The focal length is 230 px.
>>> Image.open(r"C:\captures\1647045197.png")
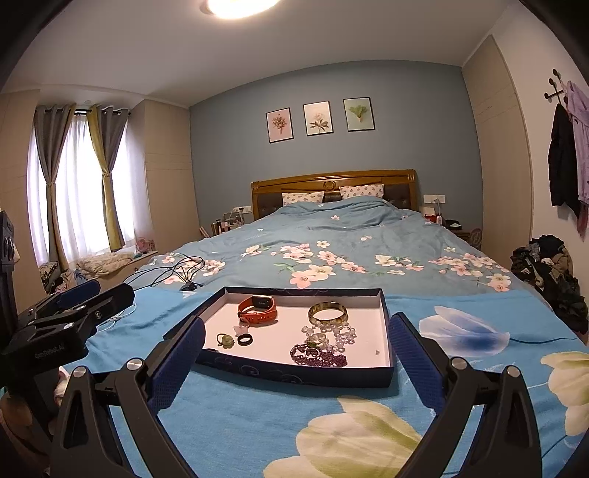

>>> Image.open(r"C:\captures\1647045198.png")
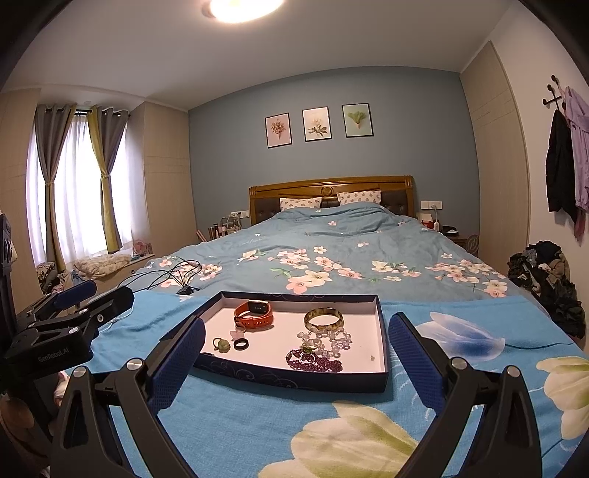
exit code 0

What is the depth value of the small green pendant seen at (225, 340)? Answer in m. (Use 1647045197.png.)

0.295 m

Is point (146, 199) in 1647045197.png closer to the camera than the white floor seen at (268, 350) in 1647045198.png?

no

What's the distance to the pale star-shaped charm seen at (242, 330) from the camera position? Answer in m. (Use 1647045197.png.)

0.322 m

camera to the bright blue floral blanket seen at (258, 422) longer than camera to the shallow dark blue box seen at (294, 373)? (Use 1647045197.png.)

no

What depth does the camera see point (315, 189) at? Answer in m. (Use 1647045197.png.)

2.289 m

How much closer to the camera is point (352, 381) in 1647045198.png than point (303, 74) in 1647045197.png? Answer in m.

1.804 m

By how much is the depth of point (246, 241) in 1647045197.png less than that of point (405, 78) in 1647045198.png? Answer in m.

0.457 m

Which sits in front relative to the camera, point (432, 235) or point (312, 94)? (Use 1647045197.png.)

point (432, 235)

